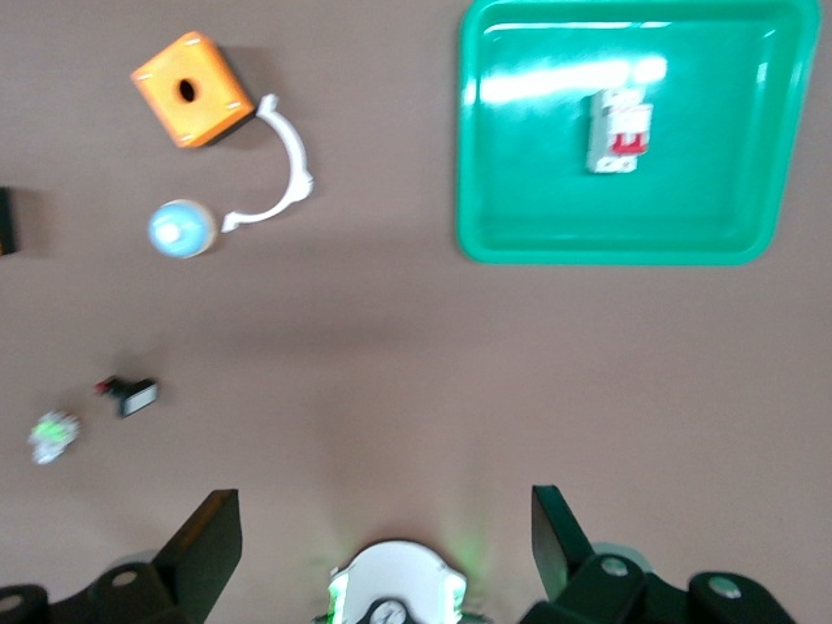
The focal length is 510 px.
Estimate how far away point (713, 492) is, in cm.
65.1
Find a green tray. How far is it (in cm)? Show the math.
Location: (476, 156)
Edge pixels: (458, 133), (796, 133)
Span in the image = 796 − 458 = 338 px
Actual span ≈ 33.3 cm
Distance from the camera = focal length × actual span / span in the image = 510 × 33.3 / 338 = 50.2 cm
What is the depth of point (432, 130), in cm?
53.1
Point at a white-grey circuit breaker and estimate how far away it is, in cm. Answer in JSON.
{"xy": [620, 129], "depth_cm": 46.1}
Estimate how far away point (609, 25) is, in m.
0.49
